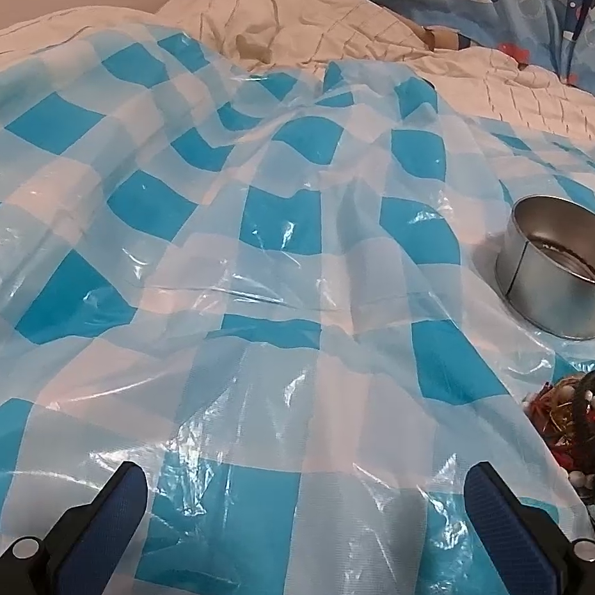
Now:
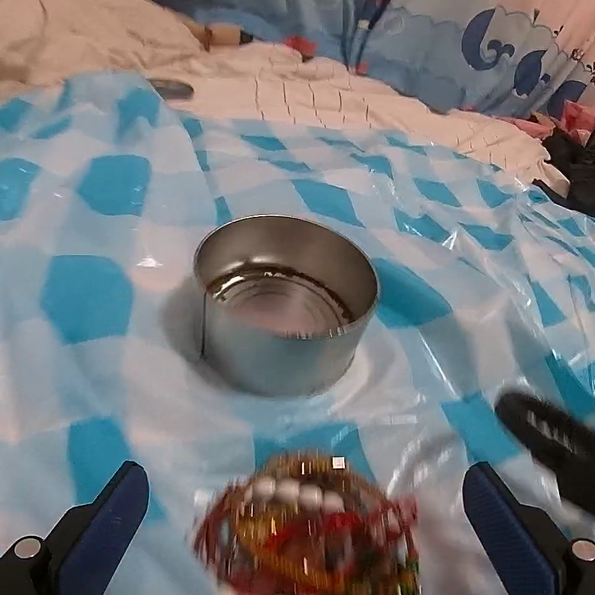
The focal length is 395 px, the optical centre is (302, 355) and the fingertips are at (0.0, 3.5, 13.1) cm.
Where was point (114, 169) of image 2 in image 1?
[414, 141]
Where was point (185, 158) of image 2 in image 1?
[467, 143]
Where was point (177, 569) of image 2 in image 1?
[514, 434]
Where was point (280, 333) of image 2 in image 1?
[584, 282]
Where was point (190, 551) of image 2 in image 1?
[527, 423]
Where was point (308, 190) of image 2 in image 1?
[567, 186]
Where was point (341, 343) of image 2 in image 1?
out of view
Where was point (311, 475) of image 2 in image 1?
out of view
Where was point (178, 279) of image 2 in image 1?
[480, 238]
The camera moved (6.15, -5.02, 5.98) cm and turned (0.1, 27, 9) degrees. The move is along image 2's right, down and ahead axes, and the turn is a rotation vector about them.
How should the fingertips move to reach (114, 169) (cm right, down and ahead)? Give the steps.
Match in image 1: (414, 141)
Lens distortion: too large to triangulate
Depth ≈ 24.3 cm
Right of the camera ≈ -13.8 cm
Down from the camera ≈ -13.7 cm
From the fingertips = (right, down, depth) - fingertips = (-13.8, -13.7, 24.3) - (0.0, 3.5, 13.1) = (-13.8, -17.2, 11.2) cm
Between the fingers? no
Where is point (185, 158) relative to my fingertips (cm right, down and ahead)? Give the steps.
Match in image 1: (467, 143)
Lens distortion: too large to triangulate
Depth ≈ 27.7 cm
Right of the camera ≈ -9.3 cm
Down from the camera ≈ -15.7 cm
From the fingertips = (right, down, depth) - fingertips = (-9.3, -15.7, 27.7) - (0.0, 3.5, 13.1) = (-9.3, -19.2, 14.6) cm
Between the fingers? no
